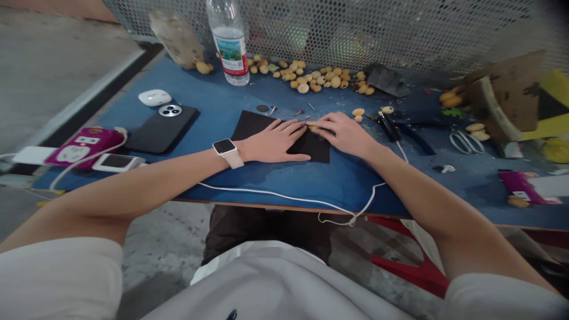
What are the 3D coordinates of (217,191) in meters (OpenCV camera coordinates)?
(-0.119, 0.074, 0.256)

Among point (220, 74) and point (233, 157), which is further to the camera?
point (220, 74)

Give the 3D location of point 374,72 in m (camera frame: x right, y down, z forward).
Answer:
(0.292, -0.374, 0.436)

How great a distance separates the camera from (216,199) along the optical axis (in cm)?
25.5

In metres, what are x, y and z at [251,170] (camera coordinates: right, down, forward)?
(-0.061, 0.022, 0.276)

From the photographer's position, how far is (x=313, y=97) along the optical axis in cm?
40.5

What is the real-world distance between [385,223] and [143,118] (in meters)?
1.56

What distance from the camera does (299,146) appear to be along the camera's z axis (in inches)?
12.33

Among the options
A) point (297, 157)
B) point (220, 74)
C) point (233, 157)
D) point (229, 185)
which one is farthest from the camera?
point (220, 74)

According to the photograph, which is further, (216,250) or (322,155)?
(216,250)

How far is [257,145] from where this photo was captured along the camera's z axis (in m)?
0.26

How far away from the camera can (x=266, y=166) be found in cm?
28.5

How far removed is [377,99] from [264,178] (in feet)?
1.57

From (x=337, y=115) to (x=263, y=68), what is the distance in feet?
1.02

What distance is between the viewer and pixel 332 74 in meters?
0.42

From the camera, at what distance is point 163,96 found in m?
0.32

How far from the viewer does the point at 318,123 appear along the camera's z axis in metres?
0.30

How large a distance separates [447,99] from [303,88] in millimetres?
458

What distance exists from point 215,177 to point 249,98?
28.8 centimetres

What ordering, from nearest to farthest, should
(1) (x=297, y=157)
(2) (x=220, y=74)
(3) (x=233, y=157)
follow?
(3) (x=233, y=157) → (1) (x=297, y=157) → (2) (x=220, y=74)

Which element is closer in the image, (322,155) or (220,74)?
(322,155)

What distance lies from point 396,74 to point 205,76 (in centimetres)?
59.5

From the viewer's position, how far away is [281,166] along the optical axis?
29.1 cm
